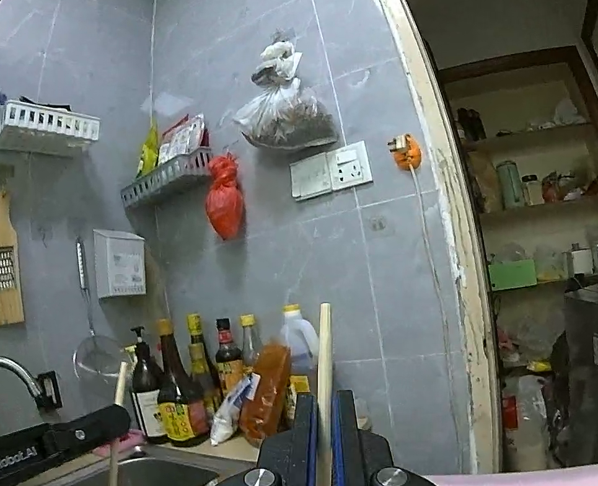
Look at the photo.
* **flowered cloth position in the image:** No flowered cloth visible.
* **point (x=587, y=54) z-depth:** 136 centimeters.
* **sensor-to-steel sink at (x=167, y=477) distance:** 60 centimeters.
* **line length point (x=256, y=362) to point (x=402, y=43):** 73 centimeters.
